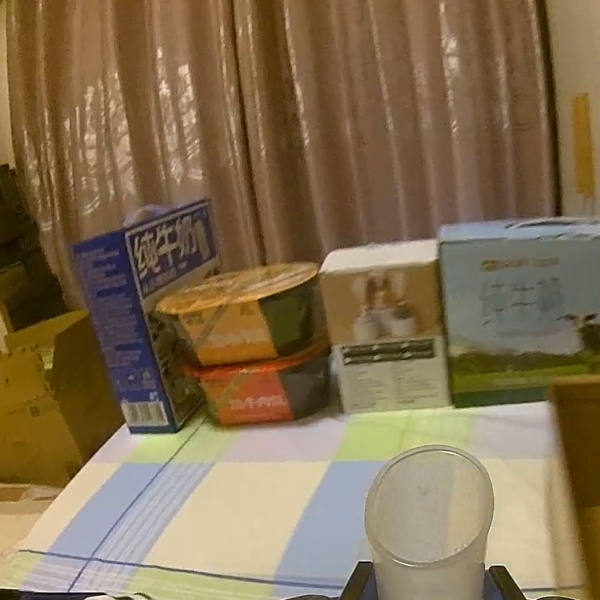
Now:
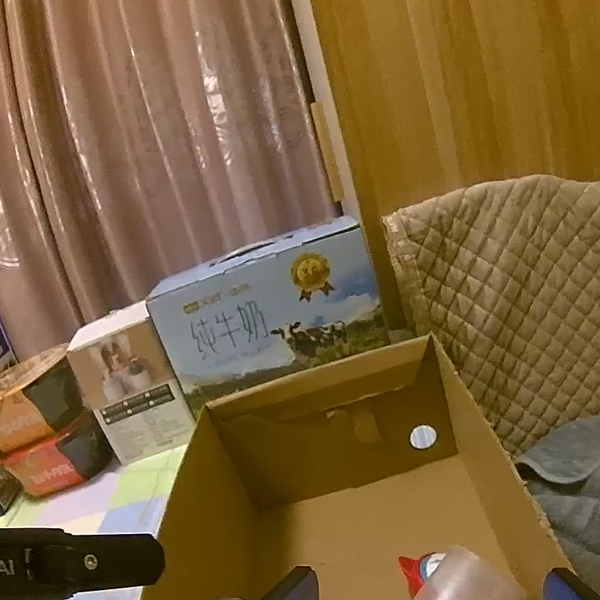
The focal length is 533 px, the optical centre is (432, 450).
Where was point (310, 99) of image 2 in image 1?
[550, 88]
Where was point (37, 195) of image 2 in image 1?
[239, 113]
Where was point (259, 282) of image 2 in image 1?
[569, 260]
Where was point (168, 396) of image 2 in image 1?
[428, 353]
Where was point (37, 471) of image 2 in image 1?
[240, 396]
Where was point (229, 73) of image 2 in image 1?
[470, 40]
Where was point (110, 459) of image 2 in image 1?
[330, 403]
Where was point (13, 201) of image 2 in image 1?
[208, 115]
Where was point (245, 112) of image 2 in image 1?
[479, 83]
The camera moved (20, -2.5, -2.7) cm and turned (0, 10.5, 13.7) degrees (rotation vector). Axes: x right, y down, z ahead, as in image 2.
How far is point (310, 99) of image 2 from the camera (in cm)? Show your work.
Match in image 1: (550, 88)
Lens distortion: too large to triangulate
Estimated depth ~ 121.9 cm
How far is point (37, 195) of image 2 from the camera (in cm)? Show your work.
Match in image 1: (239, 113)
Lens distortion: too large to triangulate
Estimated depth ~ 114.4 cm
